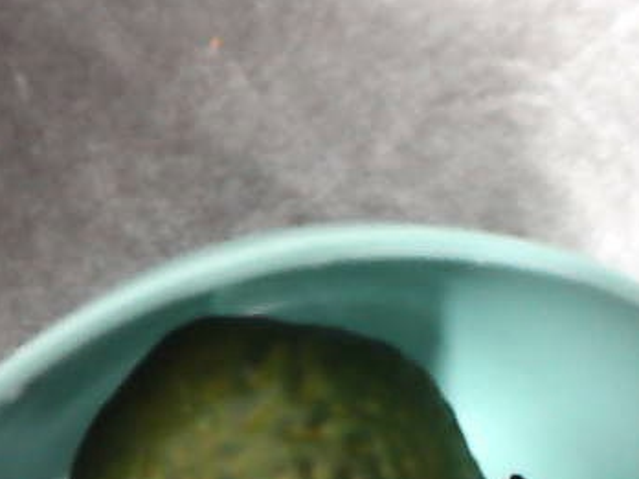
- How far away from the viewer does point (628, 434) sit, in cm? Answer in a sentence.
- Point (628, 434) sits 12.8 cm from the camera.
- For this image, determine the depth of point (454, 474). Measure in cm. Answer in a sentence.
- The camera is separated from point (454, 474) by 8.6 cm.
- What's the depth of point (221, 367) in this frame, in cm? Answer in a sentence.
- The range from the camera to point (221, 367) is 8.7 cm.
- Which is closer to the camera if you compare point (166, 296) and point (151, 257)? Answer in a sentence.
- Between point (166, 296) and point (151, 257), the one more in the foreground is point (166, 296).
